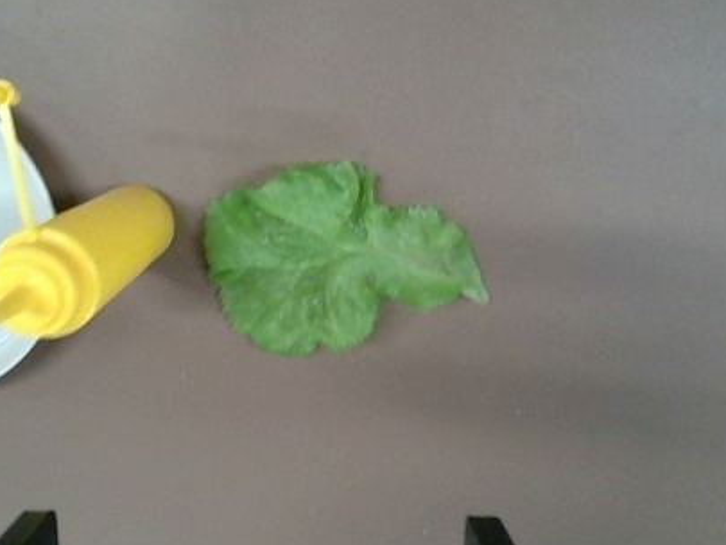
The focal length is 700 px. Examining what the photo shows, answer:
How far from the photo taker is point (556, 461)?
461mm

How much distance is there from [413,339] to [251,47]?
199 mm

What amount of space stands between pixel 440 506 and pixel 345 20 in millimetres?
313

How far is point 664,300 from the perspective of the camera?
436 mm

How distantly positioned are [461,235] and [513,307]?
59 mm

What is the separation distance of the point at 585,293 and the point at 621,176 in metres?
0.072

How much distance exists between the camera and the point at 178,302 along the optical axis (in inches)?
16.76

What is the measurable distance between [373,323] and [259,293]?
0.074 metres

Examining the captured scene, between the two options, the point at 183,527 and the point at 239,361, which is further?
the point at 183,527

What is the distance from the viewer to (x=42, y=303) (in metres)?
0.266

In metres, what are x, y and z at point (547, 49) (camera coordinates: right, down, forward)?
(0.103, -0.125, 0.396)

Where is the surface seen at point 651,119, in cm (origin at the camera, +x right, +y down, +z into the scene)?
(16.4, -8.7, 40.8)

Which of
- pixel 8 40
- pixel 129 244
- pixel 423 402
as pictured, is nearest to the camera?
pixel 129 244

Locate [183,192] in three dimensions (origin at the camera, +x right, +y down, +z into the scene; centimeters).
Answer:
(-10.7, -4.8, 40.8)

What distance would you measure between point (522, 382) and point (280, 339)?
155mm

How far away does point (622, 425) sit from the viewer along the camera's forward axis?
1.496 feet

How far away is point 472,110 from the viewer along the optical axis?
15.87 inches

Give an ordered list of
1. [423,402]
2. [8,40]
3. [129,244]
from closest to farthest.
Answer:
[129,244] < [8,40] < [423,402]

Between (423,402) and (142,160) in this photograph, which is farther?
(423,402)

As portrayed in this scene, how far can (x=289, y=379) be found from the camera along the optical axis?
17.36 inches

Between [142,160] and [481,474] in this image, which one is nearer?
[142,160]

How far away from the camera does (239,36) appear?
1.272 feet

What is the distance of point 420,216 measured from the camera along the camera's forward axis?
409mm
